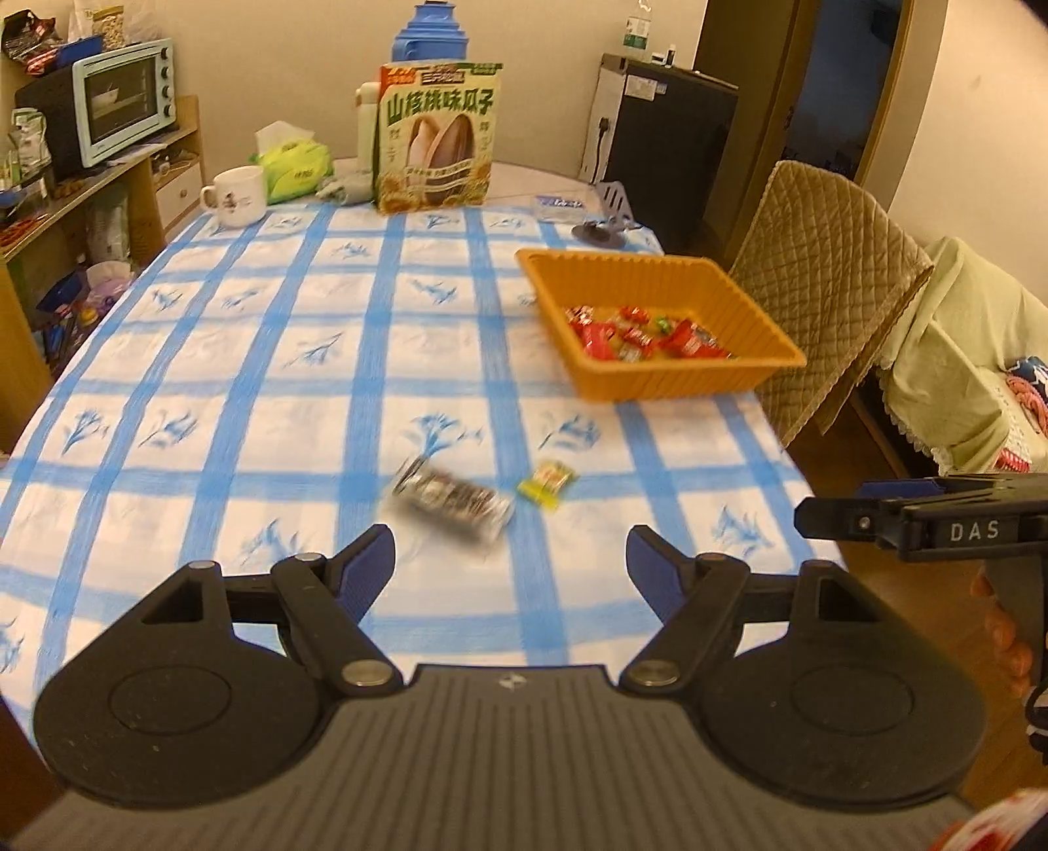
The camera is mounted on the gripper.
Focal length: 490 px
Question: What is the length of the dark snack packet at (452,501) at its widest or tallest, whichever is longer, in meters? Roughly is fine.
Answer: 0.09 meters.

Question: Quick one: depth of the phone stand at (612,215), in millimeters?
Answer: 702 millimeters.

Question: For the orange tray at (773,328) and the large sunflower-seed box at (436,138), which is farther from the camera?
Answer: The large sunflower-seed box.

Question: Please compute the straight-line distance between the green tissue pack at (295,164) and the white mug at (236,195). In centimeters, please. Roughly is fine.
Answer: 15 centimeters.

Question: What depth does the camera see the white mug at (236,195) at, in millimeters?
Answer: 615 millimeters.

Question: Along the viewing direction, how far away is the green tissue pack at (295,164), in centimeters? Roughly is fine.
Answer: 72 centimeters.

